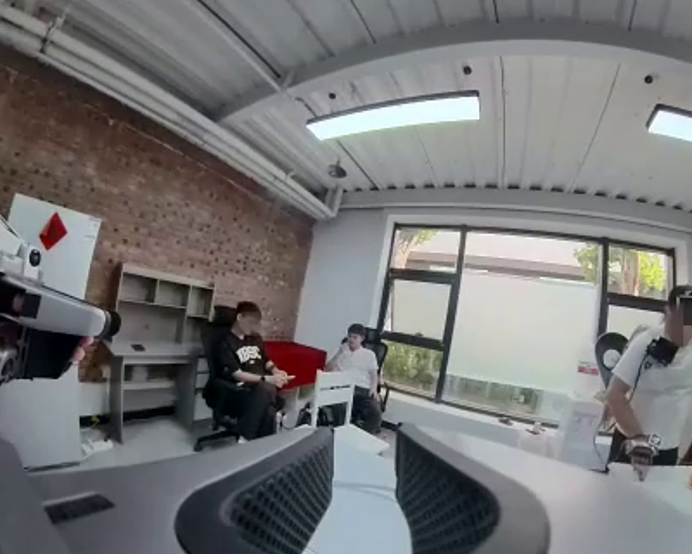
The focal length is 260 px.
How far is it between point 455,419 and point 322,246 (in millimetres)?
2884

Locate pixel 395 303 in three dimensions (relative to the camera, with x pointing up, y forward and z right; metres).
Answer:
(-0.356, 3.430, 0.658)

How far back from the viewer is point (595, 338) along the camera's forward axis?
2.125 meters

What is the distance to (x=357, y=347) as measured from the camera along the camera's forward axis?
102.68 inches

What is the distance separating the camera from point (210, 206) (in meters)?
2.518

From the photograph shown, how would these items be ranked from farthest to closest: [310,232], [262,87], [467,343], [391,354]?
[310,232] > [391,354] > [467,343] > [262,87]

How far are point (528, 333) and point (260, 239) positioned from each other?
3.359 meters

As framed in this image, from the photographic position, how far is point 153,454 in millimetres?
1479

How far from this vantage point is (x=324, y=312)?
361.3 cm

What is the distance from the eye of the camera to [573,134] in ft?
4.953

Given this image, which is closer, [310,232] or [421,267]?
[421,267]

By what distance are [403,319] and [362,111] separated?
248.3cm

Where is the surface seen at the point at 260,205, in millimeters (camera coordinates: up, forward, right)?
(865, 3068, -1028)

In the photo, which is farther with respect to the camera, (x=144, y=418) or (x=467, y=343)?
(x=467, y=343)

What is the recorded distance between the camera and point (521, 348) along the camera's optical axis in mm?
2544

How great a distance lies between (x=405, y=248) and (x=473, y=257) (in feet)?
2.984

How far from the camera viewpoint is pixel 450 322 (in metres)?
2.982

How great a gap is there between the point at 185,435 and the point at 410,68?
131.55 inches

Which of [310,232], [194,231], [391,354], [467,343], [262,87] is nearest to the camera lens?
[262,87]

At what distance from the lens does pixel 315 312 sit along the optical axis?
3681 mm

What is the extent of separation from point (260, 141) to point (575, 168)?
323.6 centimetres

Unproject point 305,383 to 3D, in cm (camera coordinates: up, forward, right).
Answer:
(-131.4, 308.1, -52.1)

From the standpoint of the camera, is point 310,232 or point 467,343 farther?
point 310,232
